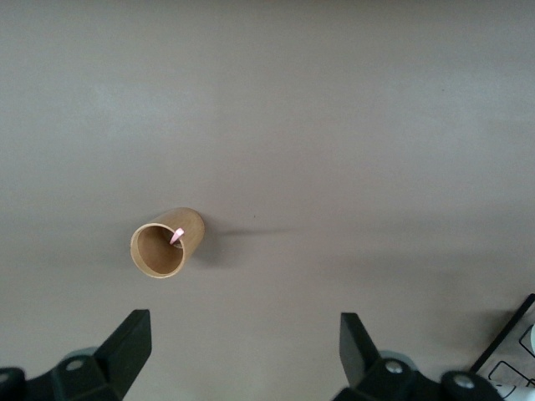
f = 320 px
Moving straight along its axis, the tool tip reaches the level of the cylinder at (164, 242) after 37.7cm.
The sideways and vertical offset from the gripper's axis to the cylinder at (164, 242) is 16.3cm to the left and 5.3cm down.
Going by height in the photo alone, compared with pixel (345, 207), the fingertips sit lower.
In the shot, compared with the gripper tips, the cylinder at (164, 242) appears higher.
